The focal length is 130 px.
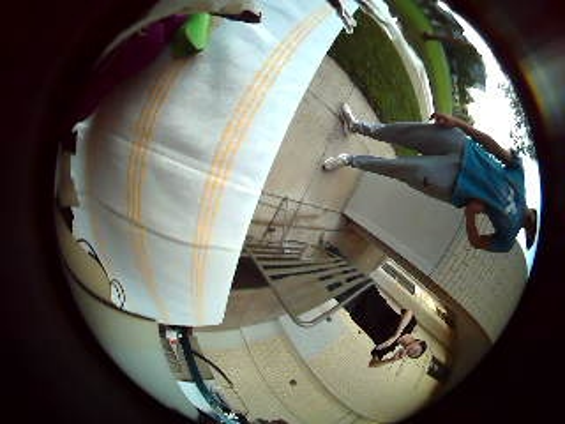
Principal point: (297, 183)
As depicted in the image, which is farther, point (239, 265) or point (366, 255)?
point (366, 255)

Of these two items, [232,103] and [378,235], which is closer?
[232,103]

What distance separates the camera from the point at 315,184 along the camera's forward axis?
1.181 meters

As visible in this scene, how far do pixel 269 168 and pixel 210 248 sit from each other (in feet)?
0.306

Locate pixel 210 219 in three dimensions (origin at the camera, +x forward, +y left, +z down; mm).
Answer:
(99, 70, 21)

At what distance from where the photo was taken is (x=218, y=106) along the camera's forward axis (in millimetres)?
71

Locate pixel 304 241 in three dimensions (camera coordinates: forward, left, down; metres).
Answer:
(1.426, -0.109, 0.518)

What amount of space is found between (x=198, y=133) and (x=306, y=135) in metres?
0.964

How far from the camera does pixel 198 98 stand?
0.201ft

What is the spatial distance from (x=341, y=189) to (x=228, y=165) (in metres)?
1.437

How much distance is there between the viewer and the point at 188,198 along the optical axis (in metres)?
0.083

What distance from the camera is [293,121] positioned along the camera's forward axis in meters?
0.843

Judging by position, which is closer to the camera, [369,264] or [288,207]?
[288,207]

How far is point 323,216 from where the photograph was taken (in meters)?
1.437

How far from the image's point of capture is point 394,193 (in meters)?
1.141

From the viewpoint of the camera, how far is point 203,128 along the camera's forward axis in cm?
7.2

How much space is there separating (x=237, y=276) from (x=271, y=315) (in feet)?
8.067

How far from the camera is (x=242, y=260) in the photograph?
20.44 inches

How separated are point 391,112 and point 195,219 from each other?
2162mm

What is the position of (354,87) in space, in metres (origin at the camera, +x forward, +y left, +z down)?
(0.947, -0.549, -0.990)

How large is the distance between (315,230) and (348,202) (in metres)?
0.541

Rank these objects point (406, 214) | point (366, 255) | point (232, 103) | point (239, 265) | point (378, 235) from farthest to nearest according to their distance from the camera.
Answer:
point (366, 255) → point (378, 235) → point (406, 214) → point (239, 265) → point (232, 103)

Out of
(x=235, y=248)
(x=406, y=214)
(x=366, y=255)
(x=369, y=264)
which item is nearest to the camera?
(x=235, y=248)
